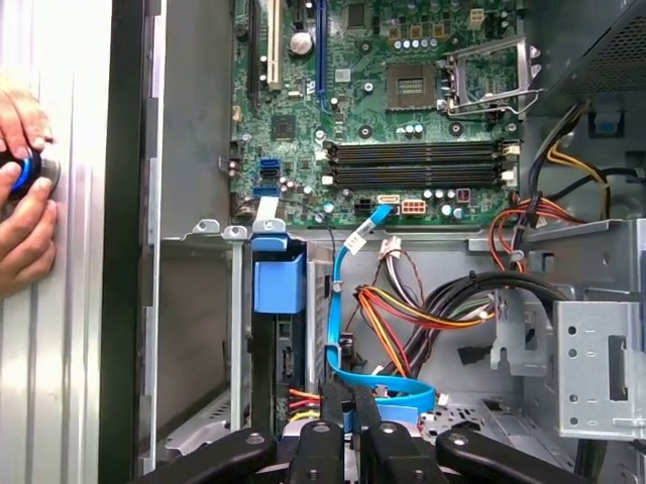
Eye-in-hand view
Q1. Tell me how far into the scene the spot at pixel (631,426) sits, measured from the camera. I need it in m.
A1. 0.172 meters.

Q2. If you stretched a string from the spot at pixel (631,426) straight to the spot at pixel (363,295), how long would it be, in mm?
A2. 171 millimeters.

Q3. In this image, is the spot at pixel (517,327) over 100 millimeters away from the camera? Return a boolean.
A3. True

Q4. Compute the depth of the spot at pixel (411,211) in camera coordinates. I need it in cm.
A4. 32.2 centimeters.

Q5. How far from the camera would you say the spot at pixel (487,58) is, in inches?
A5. 12.9 inches.

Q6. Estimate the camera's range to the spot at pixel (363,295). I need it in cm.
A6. 30.1 centimeters.

